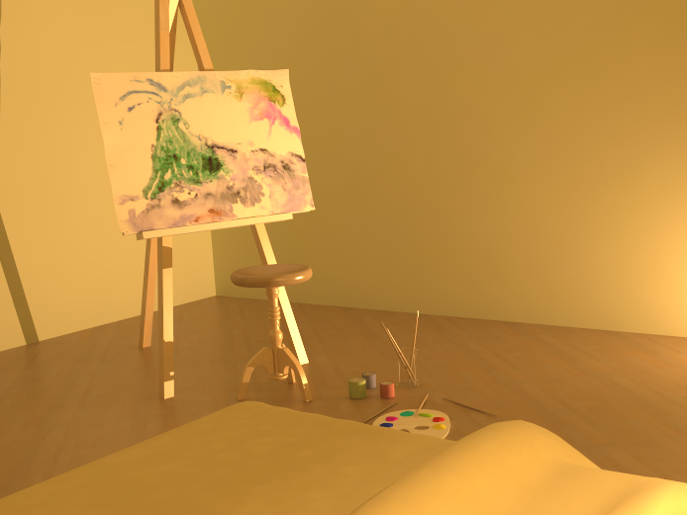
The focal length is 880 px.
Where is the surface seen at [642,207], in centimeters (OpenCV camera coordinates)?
(148, -25, 445)

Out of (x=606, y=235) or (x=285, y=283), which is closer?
(x=285, y=283)

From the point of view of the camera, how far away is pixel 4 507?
5.53ft

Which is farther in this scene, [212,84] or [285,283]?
[212,84]

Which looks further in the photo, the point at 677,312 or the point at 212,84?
the point at 677,312

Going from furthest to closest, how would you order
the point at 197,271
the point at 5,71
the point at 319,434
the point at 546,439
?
1. the point at 197,271
2. the point at 5,71
3. the point at 319,434
4. the point at 546,439

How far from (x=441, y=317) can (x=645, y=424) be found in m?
2.03

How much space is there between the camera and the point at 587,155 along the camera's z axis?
4576mm

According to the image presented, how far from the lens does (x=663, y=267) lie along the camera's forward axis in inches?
175

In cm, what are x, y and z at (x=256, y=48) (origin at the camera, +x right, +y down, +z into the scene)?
(-57, -138, 576)

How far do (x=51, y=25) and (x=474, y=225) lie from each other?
2748mm

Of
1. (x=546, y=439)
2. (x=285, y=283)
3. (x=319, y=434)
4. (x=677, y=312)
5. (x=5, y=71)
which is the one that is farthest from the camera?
(x=5, y=71)

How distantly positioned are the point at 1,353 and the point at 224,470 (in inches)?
137

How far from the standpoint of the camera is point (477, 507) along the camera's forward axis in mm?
1566

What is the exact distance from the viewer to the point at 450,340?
4610 millimetres

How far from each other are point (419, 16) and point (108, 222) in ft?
7.53

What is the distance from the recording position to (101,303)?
5488 mm

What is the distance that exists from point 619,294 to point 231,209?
204 cm

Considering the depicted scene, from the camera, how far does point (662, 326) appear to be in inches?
177

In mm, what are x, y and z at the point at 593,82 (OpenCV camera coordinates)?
(1252, -881, 4501)

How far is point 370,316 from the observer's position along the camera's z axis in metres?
5.30

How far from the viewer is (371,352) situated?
445 cm

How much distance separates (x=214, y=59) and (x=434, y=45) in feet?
5.66
